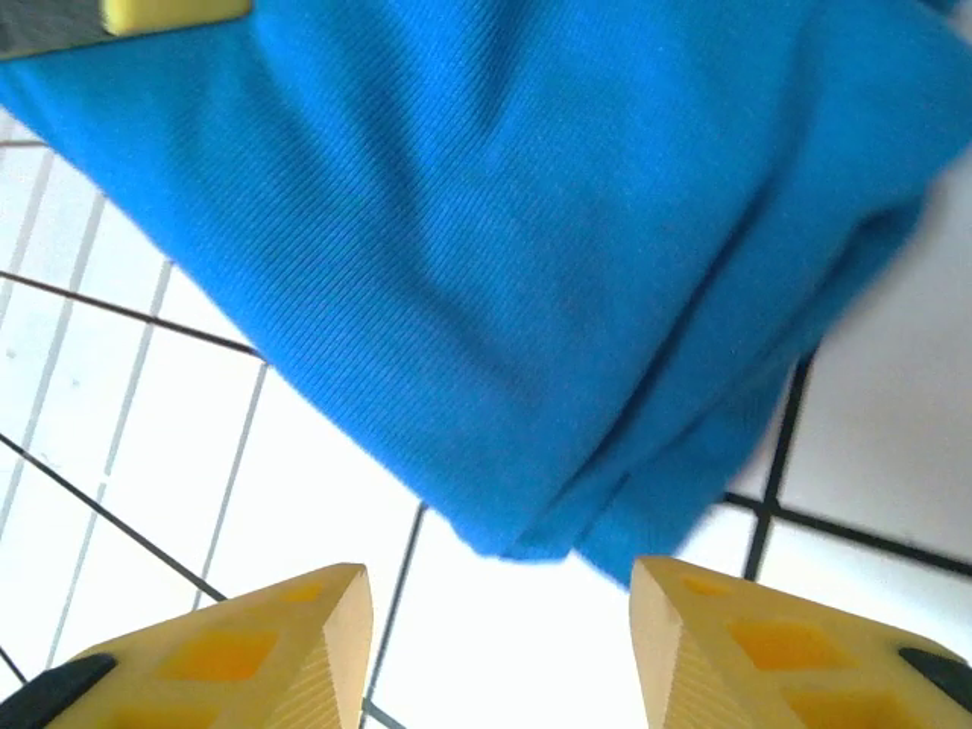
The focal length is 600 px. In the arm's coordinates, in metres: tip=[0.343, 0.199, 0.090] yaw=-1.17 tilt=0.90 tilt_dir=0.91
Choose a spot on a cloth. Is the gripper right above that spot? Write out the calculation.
Cloth: pixel (541, 239)
Going straight down, the gripper lands at: (650, 573)
Gap right in the picture ≈ -0.004 m
Gap up in the picture ≈ 0.075 m
Picture right, in the arm's axes = (cos(yaw), sin(yaw)) = (cos(-1.17), sin(-1.17)) = (0.390, -0.921)
Picture up, in the arm's axes = (-sin(yaw), cos(yaw)) = (0.921, 0.390)
Move = gap right · picture right + gap up · picture up = -0.004 · (0.390, -0.921) + 0.075 · (0.921, 0.390) = (0.068, 0.033) m
New position = tip + move = (0.343, 0.199) + (0.068, 0.033) = (0.411, 0.232) m
Distance to move = √(0.068² + 0.033²) = 0.076 m
Lined up (within 0.02 m)? 0.076 ≥ 0.02, so no
